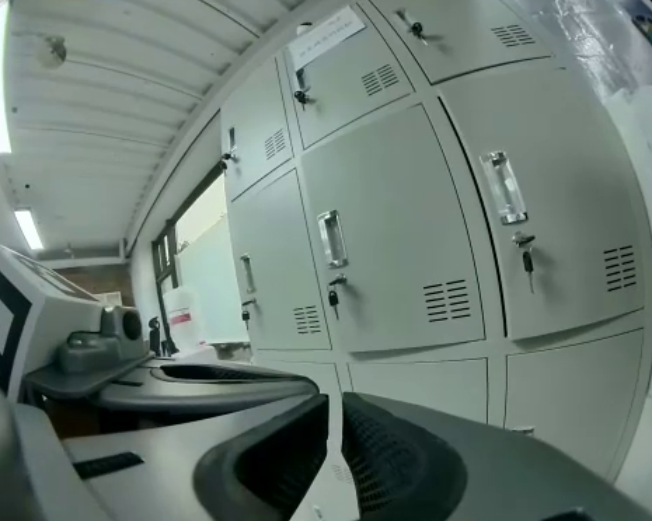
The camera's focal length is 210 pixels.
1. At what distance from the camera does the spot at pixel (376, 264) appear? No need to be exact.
~0.36 m
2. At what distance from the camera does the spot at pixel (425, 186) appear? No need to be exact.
~0.32 m
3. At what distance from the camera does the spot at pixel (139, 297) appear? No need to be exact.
~2.87 m
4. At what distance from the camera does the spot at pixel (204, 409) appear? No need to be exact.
~0.07 m
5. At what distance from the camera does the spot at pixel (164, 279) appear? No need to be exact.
~2.95 m
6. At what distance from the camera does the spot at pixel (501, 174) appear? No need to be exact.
~0.25 m
